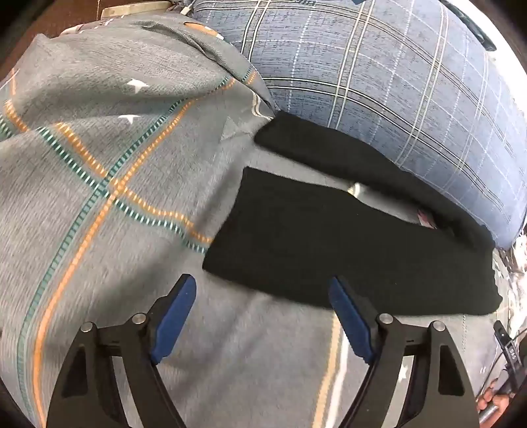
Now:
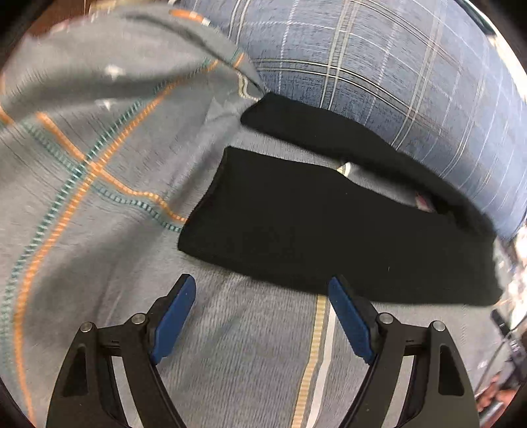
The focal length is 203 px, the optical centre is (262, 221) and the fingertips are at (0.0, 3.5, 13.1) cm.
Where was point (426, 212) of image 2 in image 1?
[428, 228]
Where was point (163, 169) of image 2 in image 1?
[184, 189]
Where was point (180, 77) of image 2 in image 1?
[200, 94]
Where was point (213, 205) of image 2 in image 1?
[234, 225]
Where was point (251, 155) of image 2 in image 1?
[267, 176]
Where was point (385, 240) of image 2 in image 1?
[392, 257]
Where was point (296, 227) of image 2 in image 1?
[313, 248]
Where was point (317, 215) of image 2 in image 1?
[331, 236]
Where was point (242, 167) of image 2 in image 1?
[260, 187]
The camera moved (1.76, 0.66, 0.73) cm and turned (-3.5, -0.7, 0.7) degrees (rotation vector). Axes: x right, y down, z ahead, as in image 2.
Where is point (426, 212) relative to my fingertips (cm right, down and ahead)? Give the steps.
In image 1: (428, 228)
Lens distortion: too large to triangulate
Depth by eye: about 20.2 cm
Right of the camera: about 21.6 cm
Down from the camera: about -1.1 cm
Offset = (right, down, depth) - fingertips = (21.6, -1.1, 20.2) - (0.0, 3.5, 13.1) = (21.6, -4.6, 7.1) cm
If I closed now, would that point be between the fingertips? no
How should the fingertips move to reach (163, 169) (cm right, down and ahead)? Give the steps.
In image 1: (184, 189)
Lens distortion: too large to triangulate
Depth by eye: about 13.7 cm
Right of the camera: about -7.5 cm
Down from the camera: about -3.9 cm
Offset = (right, down, depth) - fingertips = (-7.5, -3.9, 13.7) - (0.0, 3.5, 13.1) = (-7.5, -7.4, 0.6) cm
If I closed now, would that point be between the fingertips? no
